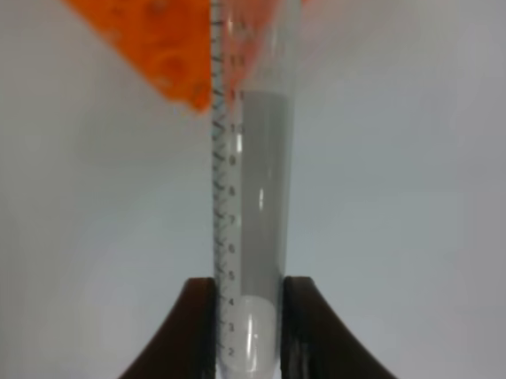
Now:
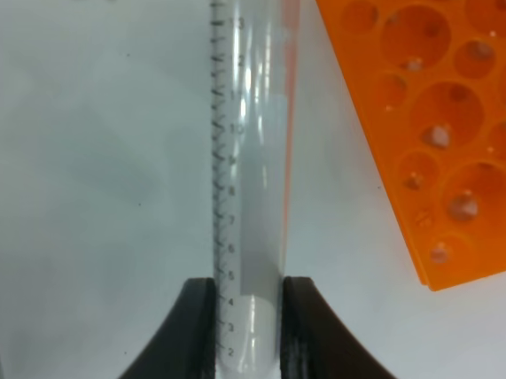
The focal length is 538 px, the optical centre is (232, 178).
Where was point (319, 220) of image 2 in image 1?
[116, 99]
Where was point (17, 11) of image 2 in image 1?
out of view
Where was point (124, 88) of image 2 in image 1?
out of view
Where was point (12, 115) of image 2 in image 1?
out of view
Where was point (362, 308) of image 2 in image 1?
[174, 152]
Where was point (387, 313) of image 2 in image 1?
[193, 147]
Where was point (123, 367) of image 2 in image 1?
[30, 293]
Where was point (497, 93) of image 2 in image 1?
out of view
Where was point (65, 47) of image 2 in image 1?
out of view
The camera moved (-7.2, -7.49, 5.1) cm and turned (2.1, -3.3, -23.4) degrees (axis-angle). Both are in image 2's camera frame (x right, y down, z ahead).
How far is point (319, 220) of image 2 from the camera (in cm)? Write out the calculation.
Same point in image 1: (116, 99)
Lens distortion: small
With the camera's turn undone = (116, 99) rotated by (-2.1, 3.3, 23.4) degrees = (184, 86)
Parallax in x = 184 - 319 = -135 px
Pixels from centre = 184 - 232 = -48 px
Depth = (focal length * move right - pixels from centre * move ahead) / parallax = (538 * (-7.2) - (-48) * 5.1) / (-135) = (-3873.6 - (-244.8)) / (-135) = -3628.8 / (-135) = 26.9 cm
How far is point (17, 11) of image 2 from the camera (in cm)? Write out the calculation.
Same point in image 1: out of view, so can't triangulate
Depth by eye ~ 35.0 cm
